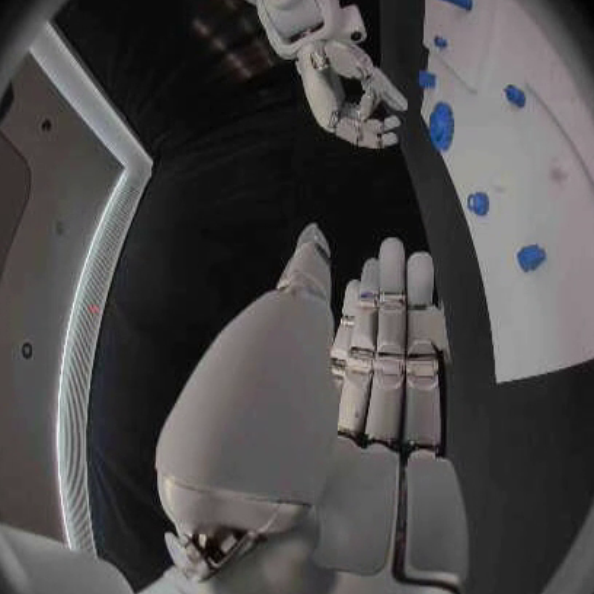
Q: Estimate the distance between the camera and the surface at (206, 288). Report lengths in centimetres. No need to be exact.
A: 76 cm.
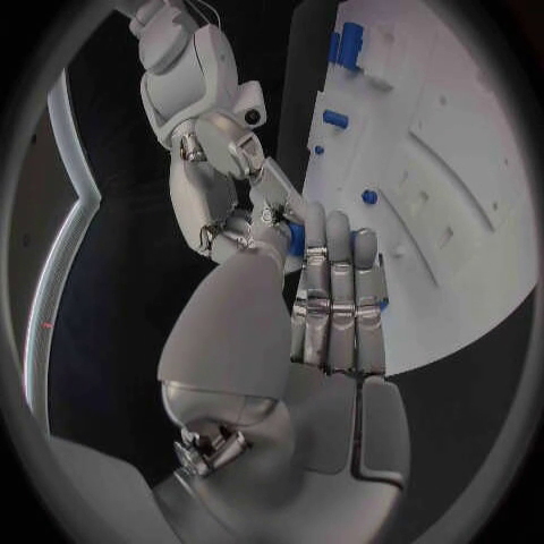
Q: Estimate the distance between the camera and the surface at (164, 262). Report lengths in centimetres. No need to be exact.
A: 70 cm.
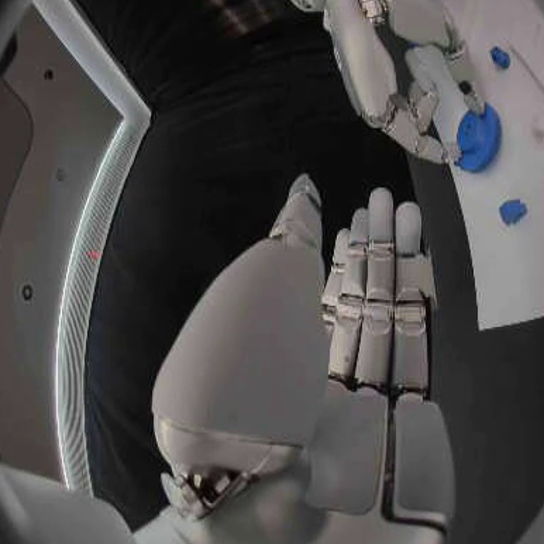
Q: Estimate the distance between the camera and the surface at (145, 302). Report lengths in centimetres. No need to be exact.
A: 81 cm.
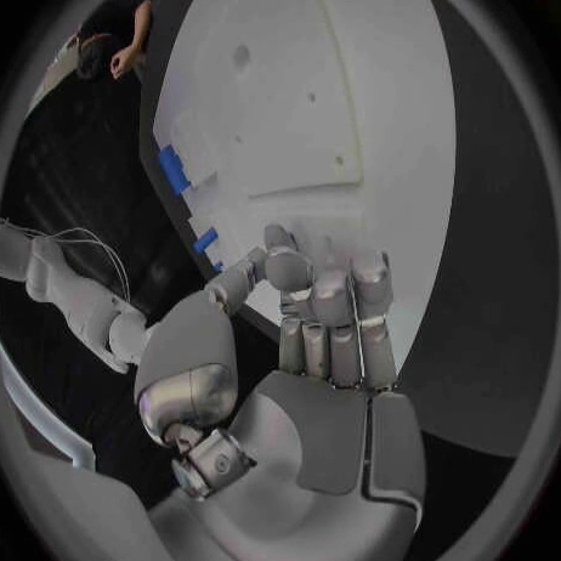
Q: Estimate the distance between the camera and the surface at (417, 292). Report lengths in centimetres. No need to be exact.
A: 10 cm.
